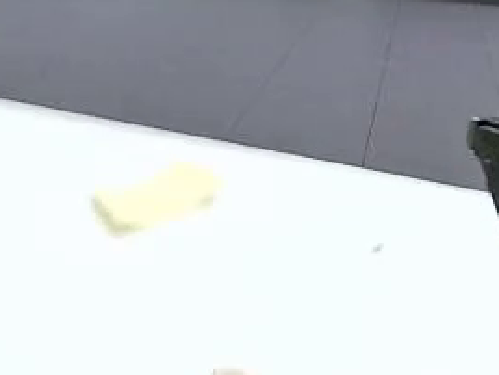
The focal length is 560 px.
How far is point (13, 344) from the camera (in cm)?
31.0
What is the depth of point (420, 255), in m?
0.393
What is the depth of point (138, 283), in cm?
36.1
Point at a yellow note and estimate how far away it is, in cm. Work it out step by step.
Pixel: (154, 195)
Edge pixels: (95, 217), (217, 178)
Apparent size = sqrt((217 - 95)^2 + (217 - 178)^2) = 128 px
True size: about 10.8 cm
Depth = focal length * true size / apparent size = 560 * 10.8 / 128 = 47.2 cm
